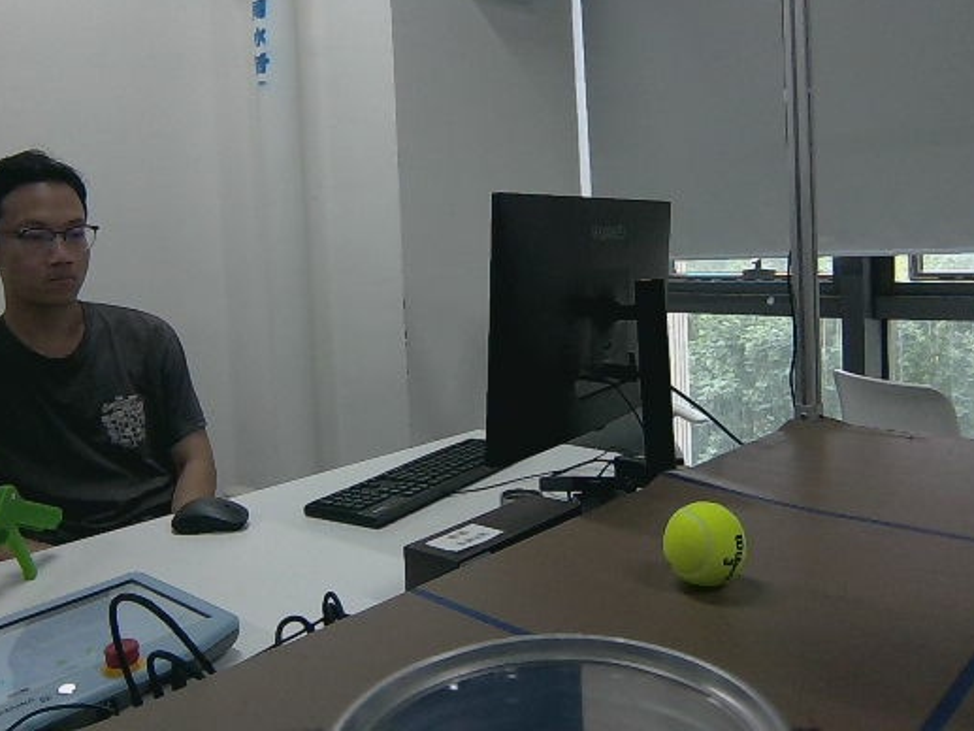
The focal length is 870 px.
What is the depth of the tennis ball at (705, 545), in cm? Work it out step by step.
True size ≈ 6.6 cm
Edges: (705, 502), (705, 584)
Size in pixels = 584 - 502 = 82 px
Depth = focal length × true size / size in pixels = 870 × 6.6 / 82 = 70.0 cm
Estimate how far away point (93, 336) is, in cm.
162.3
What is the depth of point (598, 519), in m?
0.902
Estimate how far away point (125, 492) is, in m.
1.582
